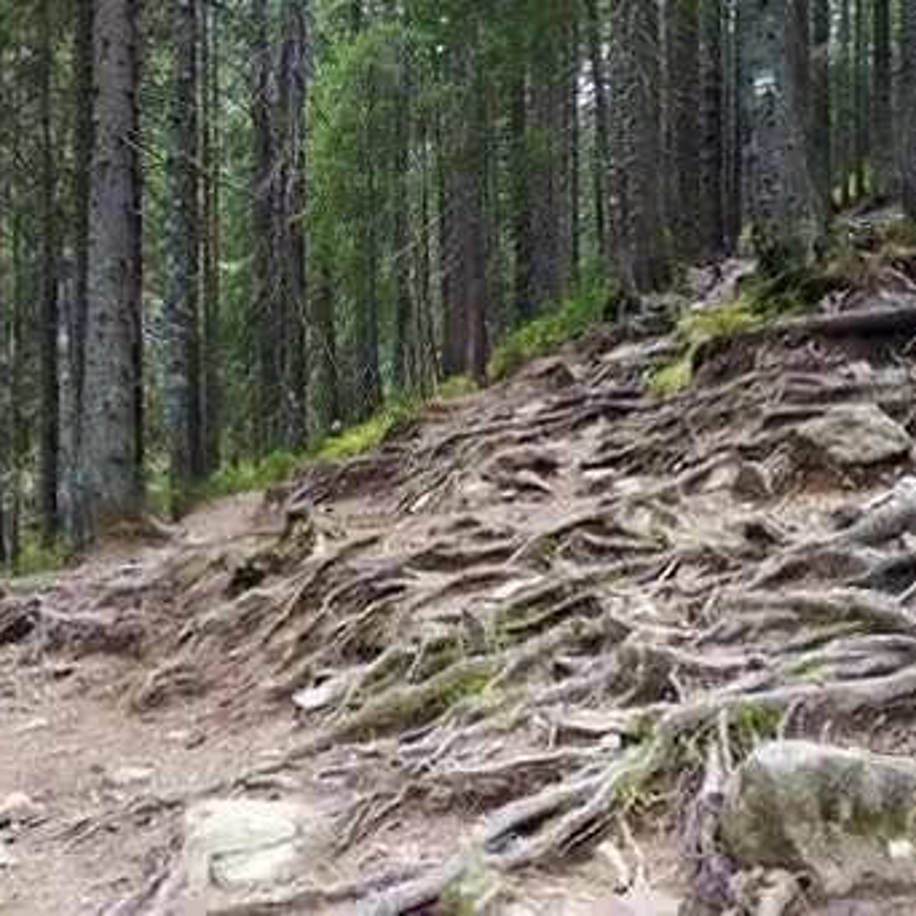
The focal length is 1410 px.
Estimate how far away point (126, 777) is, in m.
6.180
